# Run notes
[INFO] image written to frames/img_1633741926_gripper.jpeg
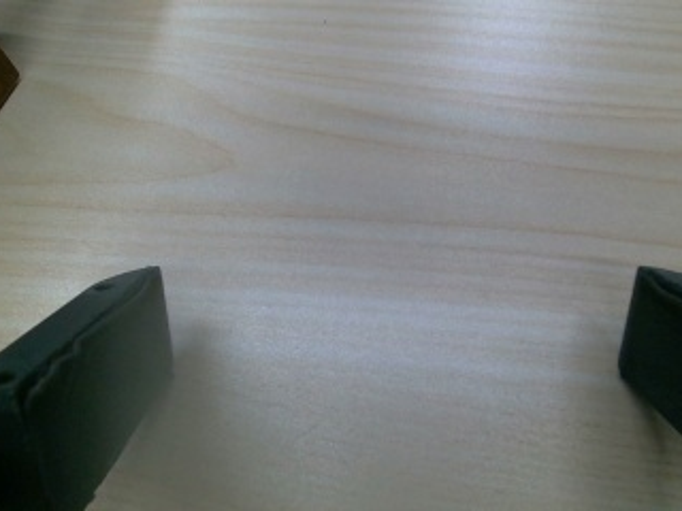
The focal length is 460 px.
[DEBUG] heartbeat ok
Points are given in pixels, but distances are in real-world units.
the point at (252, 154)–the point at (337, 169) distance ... 23 millimeters
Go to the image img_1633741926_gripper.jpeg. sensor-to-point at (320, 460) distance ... 89 millimeters
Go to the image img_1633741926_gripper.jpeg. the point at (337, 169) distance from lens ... 119 millimeters
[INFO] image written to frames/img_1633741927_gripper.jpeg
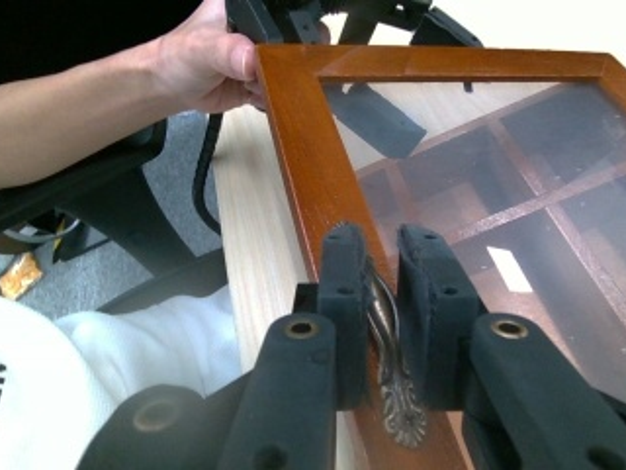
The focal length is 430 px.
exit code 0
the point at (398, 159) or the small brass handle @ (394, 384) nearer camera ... the small brass handle @ (394, 384)
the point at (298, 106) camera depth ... 172 millimeters
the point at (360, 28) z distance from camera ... 239 millimeters
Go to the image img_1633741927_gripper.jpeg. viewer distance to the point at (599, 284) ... 153 millimeters
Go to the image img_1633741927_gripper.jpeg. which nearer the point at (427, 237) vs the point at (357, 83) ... the point at (427, 237)
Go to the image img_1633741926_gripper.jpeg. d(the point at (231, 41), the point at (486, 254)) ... 99 millimeters
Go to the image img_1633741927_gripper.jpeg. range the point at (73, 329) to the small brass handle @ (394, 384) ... 378 millimeters
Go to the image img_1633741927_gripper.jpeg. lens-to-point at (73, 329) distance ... 388 millimeters
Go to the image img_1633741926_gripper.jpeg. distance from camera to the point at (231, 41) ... 141 millimeters
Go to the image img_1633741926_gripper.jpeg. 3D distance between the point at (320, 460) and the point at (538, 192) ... 81 millimeters
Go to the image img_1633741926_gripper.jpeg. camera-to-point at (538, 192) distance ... 115 millimeters
